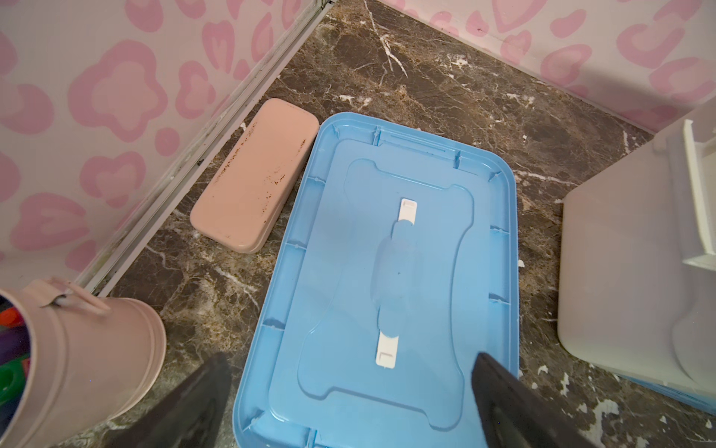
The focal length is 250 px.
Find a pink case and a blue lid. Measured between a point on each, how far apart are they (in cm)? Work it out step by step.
Pink case: pixel (239, 204), depth ≈ 24.5 cm
Blue lid: pixel (411, 282), depth ≈ 26.4 cm
Offset across the image ≈ 18.8 cm
Depth offset = 26.4 - 24.5 = 1.9 cm
Total distance = √(offset across the image² + depth offset²) = √(18.8² + 1.9²) = 18.9 cm
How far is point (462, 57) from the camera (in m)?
0.387
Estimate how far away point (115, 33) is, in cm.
21.7
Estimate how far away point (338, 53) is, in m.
0.362
